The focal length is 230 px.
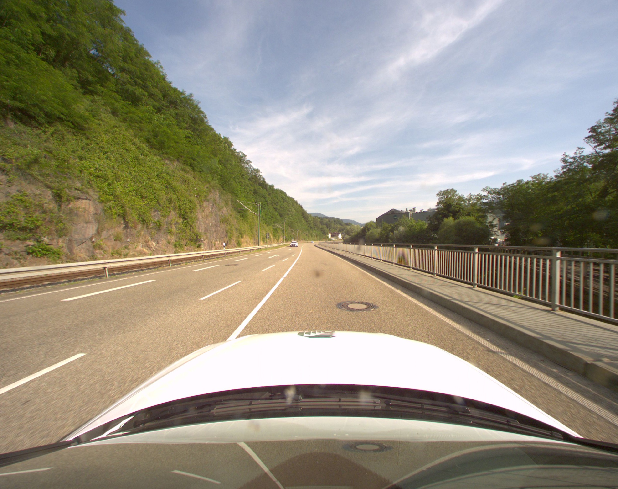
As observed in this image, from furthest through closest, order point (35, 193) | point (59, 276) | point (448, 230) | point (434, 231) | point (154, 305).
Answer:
point (434, 231)
point (448, 230)
point (35, 193)
point (59, 276)
point (154, 305)

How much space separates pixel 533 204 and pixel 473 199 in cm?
1505

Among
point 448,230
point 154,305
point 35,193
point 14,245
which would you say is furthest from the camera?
point 448,230

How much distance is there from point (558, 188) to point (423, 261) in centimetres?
3414

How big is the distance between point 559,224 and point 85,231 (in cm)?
4687

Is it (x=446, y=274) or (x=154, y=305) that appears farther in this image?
(x=446, y=274)

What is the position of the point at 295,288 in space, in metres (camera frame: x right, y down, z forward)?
(-0.55, 1.38, 7.13)

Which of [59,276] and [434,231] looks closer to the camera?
[59,276]

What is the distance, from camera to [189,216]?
27962 mm

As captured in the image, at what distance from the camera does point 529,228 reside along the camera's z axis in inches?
1313

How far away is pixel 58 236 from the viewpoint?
13.7m

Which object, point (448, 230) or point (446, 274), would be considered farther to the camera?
point (448, 230)

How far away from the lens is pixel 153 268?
42.3 ft

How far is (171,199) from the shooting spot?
2505 centimetres

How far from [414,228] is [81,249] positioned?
6618cm

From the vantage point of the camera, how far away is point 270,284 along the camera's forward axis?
308 inches

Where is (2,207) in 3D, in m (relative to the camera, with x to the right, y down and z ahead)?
(-15.63, -1.77, 11.65)

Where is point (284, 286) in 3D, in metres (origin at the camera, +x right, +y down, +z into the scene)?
(-0.95, 1.39, 7.56)

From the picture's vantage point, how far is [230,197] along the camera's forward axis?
5274 cm

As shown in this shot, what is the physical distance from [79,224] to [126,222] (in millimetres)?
4131

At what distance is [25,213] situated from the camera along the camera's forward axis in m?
11.8

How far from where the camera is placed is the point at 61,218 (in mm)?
13764

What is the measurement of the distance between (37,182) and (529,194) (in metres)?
49.9
